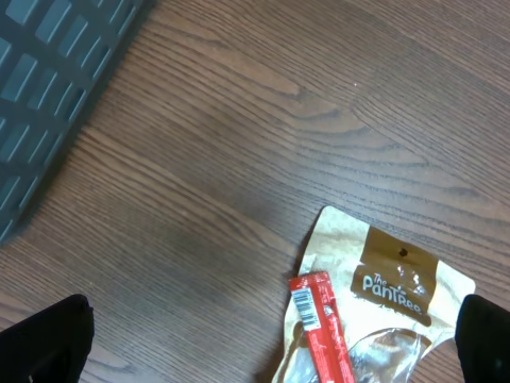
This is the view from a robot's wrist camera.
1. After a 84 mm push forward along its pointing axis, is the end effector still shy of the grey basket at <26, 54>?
Yes.
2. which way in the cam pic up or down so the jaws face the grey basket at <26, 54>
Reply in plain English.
Up in the wrist-cam view.
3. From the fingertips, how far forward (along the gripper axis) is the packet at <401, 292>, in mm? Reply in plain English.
Approximately 149 mm.
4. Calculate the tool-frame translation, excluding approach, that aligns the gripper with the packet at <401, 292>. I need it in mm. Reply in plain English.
Move the gripper 110 mm right and 127 mm down.
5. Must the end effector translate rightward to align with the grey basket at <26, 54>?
No.
